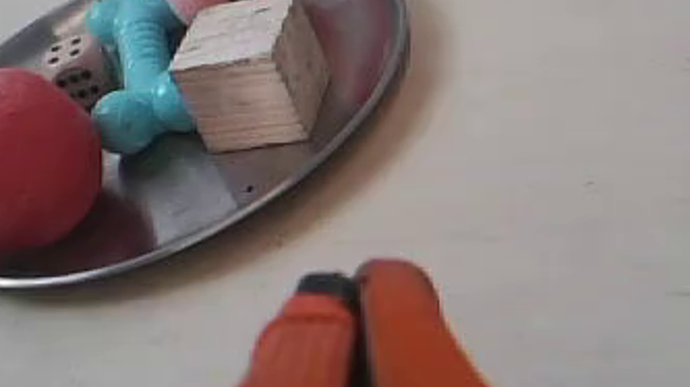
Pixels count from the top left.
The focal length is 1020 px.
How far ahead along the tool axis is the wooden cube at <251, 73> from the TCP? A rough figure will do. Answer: Approximately 31 centimetres.
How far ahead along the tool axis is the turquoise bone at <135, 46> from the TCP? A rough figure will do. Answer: Approximately 39 centimetres.
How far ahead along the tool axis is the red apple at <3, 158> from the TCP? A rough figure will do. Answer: Approximately 28 centimetres.
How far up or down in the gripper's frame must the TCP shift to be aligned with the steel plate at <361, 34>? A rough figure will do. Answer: Down: 9 centimetres.
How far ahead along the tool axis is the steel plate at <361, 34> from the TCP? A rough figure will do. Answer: Approximately 38 centimetres.
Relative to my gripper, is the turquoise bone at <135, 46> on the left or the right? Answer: Left.
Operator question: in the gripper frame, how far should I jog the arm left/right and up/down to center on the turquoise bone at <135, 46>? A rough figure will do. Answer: Left: 11 centimetres / down: 10 centimetres.
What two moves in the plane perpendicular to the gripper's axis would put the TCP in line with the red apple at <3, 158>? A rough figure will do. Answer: Left: 14 centimetres / down: 11 centimetres.
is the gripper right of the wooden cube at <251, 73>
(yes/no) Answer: Yes.
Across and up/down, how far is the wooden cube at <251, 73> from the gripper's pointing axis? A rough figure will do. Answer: Left: 4 centimetres / down: 8 centimetres.
